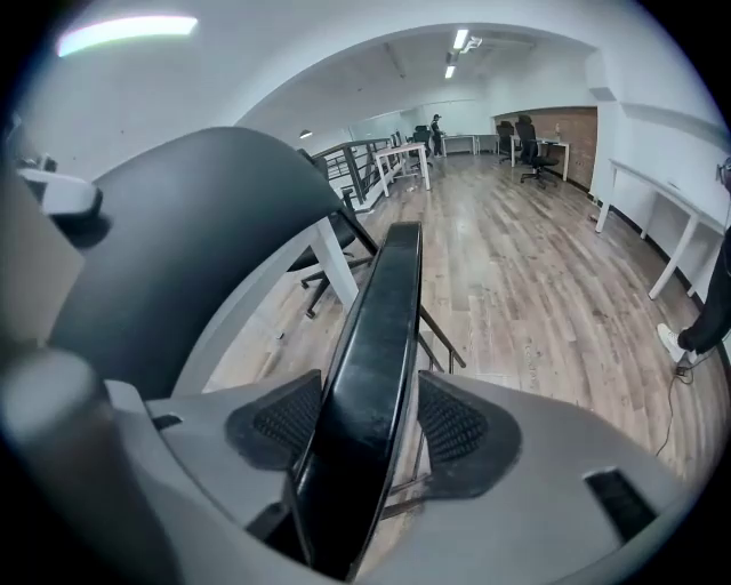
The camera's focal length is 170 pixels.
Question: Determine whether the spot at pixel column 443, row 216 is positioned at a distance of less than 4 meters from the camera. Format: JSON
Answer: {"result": true}

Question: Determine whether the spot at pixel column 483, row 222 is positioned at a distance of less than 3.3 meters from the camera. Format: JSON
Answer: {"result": true}

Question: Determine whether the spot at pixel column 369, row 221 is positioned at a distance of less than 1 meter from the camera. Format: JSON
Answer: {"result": false}

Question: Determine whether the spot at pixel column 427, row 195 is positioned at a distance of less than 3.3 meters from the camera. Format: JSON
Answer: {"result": true}

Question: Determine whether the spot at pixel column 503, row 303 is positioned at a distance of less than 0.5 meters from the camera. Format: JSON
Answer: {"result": false}

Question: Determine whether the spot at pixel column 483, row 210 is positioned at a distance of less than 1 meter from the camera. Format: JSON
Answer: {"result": false}

